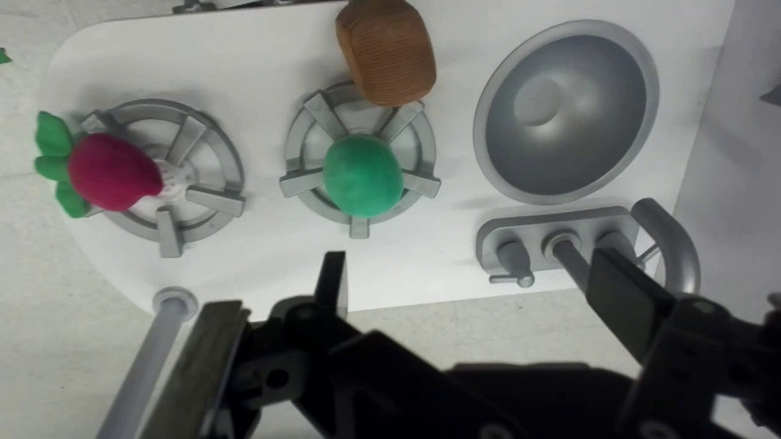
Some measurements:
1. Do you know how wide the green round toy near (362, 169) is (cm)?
About 5.4 centimeters
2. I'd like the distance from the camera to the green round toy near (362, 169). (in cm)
About 30.9 centimeters
